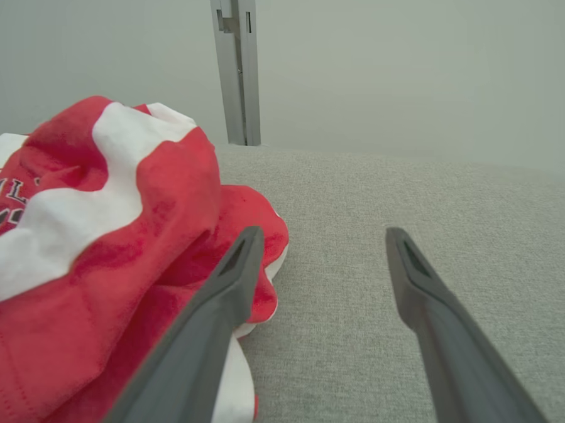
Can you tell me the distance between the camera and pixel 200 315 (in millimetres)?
73

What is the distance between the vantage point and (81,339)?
126 millimetres

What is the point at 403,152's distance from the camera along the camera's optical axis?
698mm

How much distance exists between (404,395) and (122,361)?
13.4 cm

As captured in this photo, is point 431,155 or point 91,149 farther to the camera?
point 431,155

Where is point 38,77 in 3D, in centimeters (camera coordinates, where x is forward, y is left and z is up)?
(68.7, 51.9, 28.6)

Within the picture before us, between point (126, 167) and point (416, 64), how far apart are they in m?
0.616

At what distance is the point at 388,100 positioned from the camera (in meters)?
0.635

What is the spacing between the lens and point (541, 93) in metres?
0.586

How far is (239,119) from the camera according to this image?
702 mm

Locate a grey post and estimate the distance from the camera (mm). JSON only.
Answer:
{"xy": [235, 60], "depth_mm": 629}

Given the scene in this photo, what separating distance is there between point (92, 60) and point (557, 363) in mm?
839

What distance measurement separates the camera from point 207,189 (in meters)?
0.154

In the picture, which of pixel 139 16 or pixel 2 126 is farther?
pixel 2 126

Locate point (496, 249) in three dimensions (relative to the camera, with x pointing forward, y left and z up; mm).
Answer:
(241, -178, -32)

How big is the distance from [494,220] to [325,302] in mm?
194

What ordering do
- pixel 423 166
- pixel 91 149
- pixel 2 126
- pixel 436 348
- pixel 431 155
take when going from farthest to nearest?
pixel 2 126
pixel 431 155
pixel 423 166
pixel 91 149
pixel 436 348

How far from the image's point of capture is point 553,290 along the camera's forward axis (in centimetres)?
20.7
